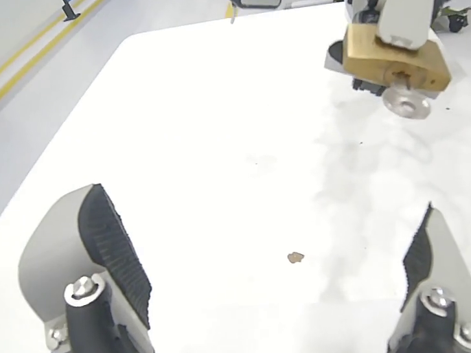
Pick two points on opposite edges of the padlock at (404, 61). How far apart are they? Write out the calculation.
Actual span: about 4.7 cm
Edges: (342, 45), (451, 74)
Span in pixels = sqrt((451 - 342)^2 + (74 - 45)^2) = 113 px
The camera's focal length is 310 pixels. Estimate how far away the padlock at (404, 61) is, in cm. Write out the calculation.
Depth = focal length * actual span / span in pixels = 310 * 4.7 / 113 = 12.9 cm
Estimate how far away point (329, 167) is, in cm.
33.4
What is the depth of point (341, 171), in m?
0.33
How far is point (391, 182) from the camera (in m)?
0.31
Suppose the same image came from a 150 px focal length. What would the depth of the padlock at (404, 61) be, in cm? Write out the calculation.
Depth = focal length * actual span / span in pixels = 150 * 4.7 / 113 = 6.2 cm
